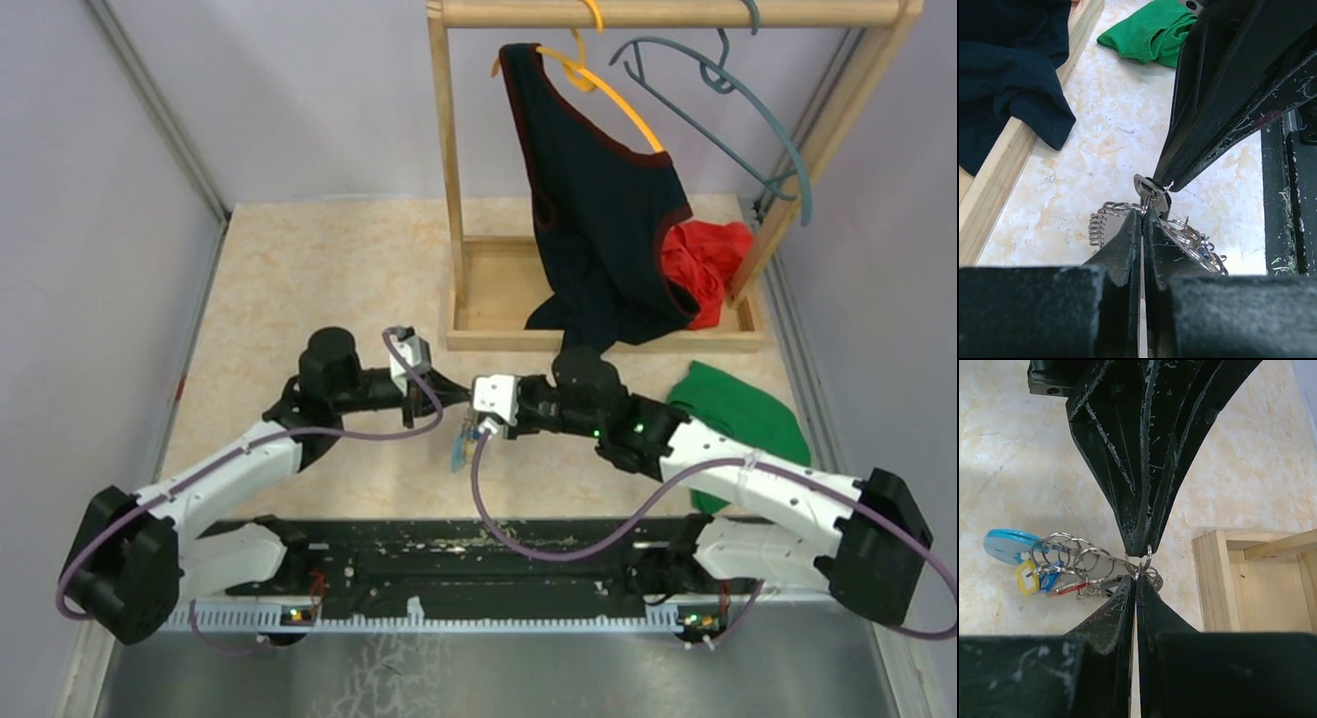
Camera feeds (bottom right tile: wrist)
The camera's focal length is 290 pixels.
For this image, determine the depth of point (1203, 616). Reply in plain English. The range from the camera to point (1203, 616) is 38.1 cm.
distance point (1203, 616) and point (1118, 601)
Reply in plain English. The distance of point (1203, 616) from point (1118, 601) is about 30.2 cm.
Estimate depth: point (1220, 492). Reply in plain English. Looking through the camera, point (1220, 492) is about 46.1 cm away.
Can you tell me which is farther away, point (1047, 414) or point (1265, 614)? Reply in plain English. In this photo, of point (1047, 414) and point (1265, 614), the more distant one is point (1265, 614).
Please compare point (1118, 601) and point (1014, 670) and say which is nearer to the camera. Reply in plain English. Of point (1118, 601) and point (1014, 670), the camera is closer to point (1014, 670).
